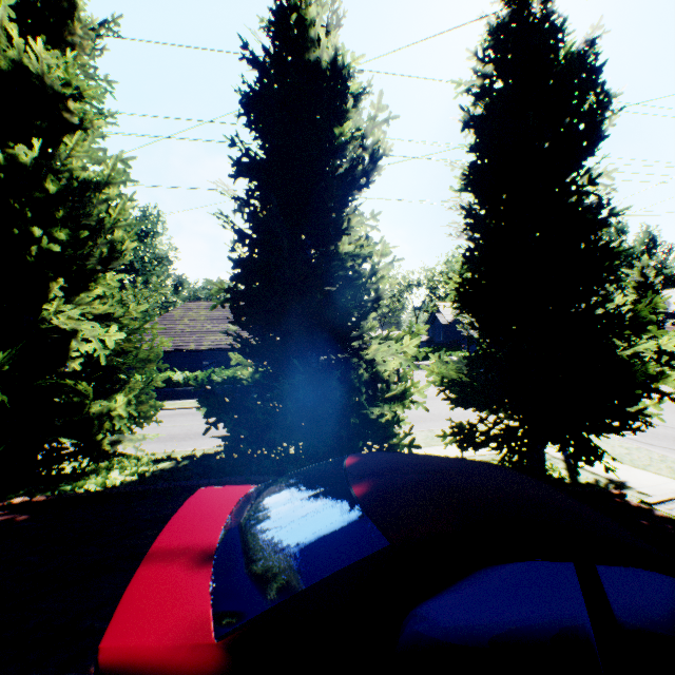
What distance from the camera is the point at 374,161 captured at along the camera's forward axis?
7.12 m

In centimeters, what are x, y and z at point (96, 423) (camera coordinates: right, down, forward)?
(-431, 154, 604)

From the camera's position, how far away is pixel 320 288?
6.35m

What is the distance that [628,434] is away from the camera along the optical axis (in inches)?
475

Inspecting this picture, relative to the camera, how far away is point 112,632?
4.44ft

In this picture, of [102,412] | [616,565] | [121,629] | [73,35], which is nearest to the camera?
[121,629]

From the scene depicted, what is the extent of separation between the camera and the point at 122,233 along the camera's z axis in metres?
6.88

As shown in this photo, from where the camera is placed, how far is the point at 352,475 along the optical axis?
2234 mm

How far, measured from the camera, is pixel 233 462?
6059 millimetres

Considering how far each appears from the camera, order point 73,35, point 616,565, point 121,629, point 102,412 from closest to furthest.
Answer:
point 121,629 → point 616,565 → point 102,412 → point 73,35

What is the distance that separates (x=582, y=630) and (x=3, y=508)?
6311mm

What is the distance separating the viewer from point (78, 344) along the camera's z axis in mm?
6031

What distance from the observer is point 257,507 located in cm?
219

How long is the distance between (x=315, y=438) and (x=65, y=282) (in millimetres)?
5610

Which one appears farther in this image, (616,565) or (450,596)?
(616,565)

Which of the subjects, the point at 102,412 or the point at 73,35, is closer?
the point at 102,412

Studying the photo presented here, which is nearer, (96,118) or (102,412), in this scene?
(102,412)

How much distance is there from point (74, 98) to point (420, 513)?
893 cm

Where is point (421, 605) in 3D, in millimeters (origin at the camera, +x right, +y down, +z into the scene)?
(353, 1129, 1419)

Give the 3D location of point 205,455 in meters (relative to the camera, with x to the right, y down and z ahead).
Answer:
(-2.41, 2.14, 6.15)

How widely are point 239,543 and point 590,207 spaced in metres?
8.87

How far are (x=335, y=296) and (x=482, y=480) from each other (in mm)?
4483

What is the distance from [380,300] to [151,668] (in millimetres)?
6506
